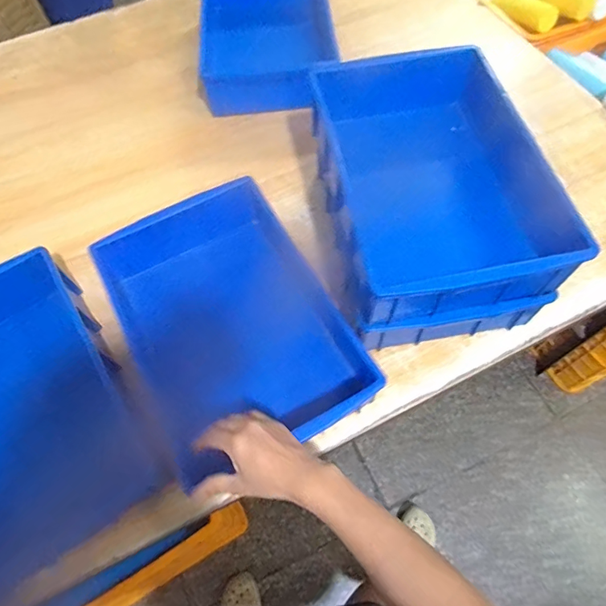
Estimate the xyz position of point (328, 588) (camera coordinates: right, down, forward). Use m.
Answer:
(0.069, 0.762, 1.201)

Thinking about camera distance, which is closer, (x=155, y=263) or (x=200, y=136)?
(x=155, y=263)

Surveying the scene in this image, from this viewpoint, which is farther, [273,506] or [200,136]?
[273,506]

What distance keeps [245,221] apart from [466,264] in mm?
346

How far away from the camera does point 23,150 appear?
900 mm

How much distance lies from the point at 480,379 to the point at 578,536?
1.550ft

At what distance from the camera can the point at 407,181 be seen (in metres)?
0.727

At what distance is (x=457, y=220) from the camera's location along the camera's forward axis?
66.8cm

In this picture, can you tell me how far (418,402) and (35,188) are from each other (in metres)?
0.800

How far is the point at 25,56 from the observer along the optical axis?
1012 millimetres

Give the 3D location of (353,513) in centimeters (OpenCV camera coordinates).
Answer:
(4.8, 20.0, 42.6)

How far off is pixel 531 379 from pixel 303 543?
0.850 metres

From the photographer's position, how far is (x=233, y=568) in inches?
48.35

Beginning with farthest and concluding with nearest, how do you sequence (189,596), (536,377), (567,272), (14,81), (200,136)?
(536,377), (189,596), (14,81), (200,136), (567,272)

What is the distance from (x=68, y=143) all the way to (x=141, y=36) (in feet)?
1.144

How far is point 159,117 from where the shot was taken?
93.0 centimetres

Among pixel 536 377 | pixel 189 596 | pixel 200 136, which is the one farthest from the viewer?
pixel 536 377

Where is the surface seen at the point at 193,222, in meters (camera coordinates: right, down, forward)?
(-0.173, -0.126, 0.709)

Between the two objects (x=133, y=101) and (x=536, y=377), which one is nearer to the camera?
(x=133, y=101)

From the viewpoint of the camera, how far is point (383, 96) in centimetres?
73.3

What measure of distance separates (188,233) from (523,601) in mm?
1235

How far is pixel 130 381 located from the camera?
0.681 meters

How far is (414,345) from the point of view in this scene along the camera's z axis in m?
0.693
